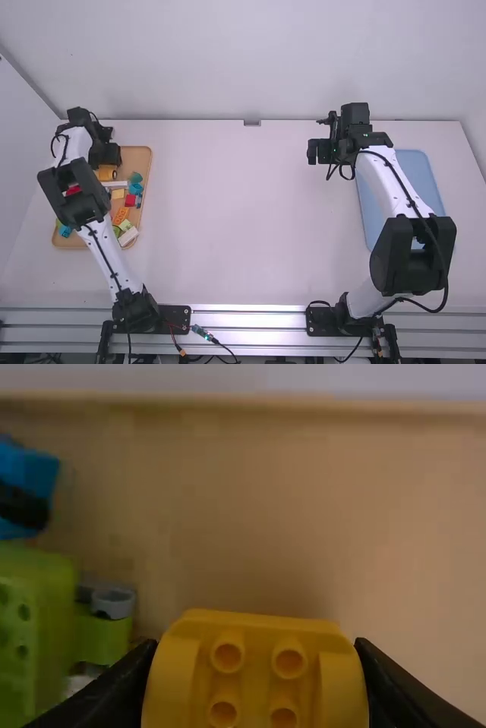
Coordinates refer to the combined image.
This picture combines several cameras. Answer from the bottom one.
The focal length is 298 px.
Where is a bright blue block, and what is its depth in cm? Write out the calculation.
Pixel: (34, 474)
Endpoints: (30, 449), (30, 537)
Apparent size = 537 - 449 = 88 px
Physical size: about 3.3 cm
Depth = focal length * physical size / apparent size = 298 * 3.3 / 88 = 11.2 cm
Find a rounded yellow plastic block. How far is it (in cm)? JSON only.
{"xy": [258, 667], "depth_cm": 7.5}
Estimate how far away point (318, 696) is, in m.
0.070
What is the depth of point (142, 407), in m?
0.107
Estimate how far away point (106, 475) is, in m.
0.113
